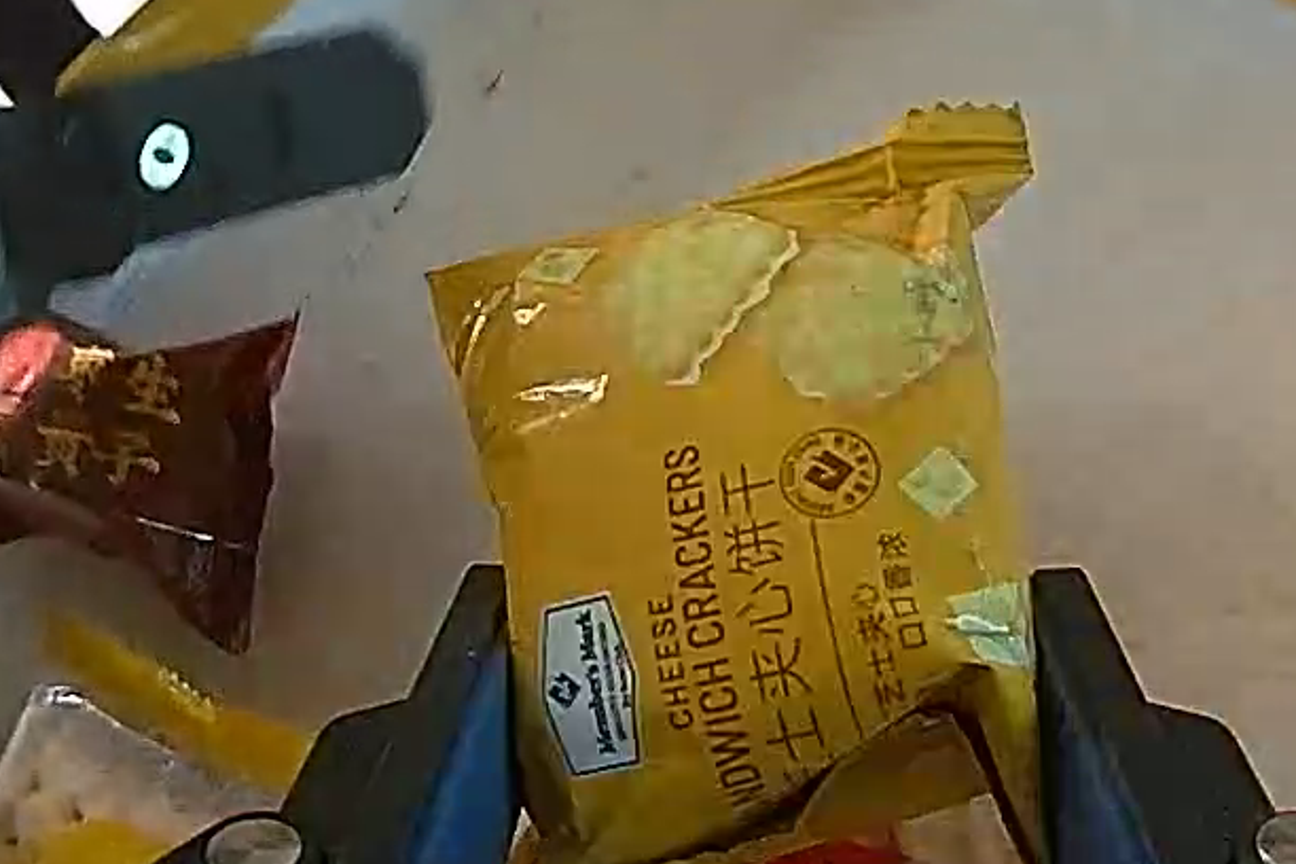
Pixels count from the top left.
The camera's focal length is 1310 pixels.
1. Is a yellow cheese cracker packet visible? Reply YES or NO.
YES
